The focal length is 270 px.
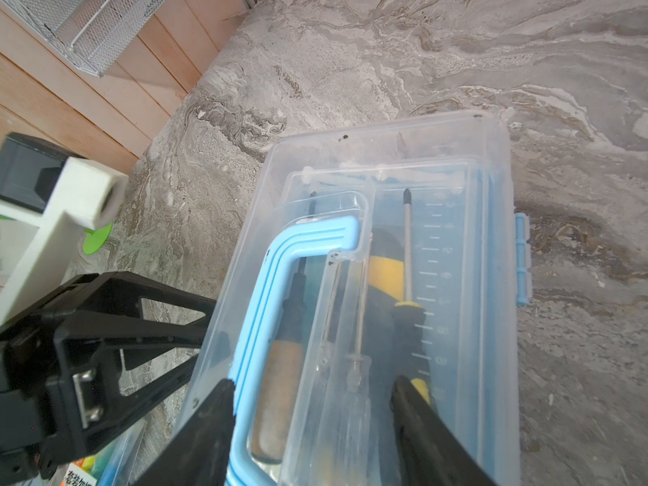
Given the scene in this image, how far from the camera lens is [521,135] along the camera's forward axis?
9.97 inches

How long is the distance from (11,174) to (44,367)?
0.088m

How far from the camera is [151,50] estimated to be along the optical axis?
0.554 meters

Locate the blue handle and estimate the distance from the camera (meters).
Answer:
[278, 260], 0.150 meters

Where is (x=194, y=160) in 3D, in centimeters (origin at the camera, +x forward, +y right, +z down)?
(45.3, -22.3, -13.3)

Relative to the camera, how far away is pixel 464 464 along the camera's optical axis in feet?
0.201

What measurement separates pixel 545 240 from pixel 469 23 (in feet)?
0.893

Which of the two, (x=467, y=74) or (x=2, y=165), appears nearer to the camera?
(x=2, y=165)

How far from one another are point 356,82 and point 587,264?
0.312 metres

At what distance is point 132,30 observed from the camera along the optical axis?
43.4 cm

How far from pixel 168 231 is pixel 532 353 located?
44.3 cm

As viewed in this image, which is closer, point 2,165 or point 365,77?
point 2,165

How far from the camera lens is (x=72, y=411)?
0.122m

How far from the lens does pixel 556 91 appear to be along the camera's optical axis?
257 millimetres

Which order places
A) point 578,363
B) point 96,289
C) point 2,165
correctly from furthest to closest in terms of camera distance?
point 578,363 → point 96,289 → point 2,165

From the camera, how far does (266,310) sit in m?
0.137

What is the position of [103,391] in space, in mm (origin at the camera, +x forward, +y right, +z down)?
(133, -112, 70)

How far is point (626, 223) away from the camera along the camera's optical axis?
20.1 cm
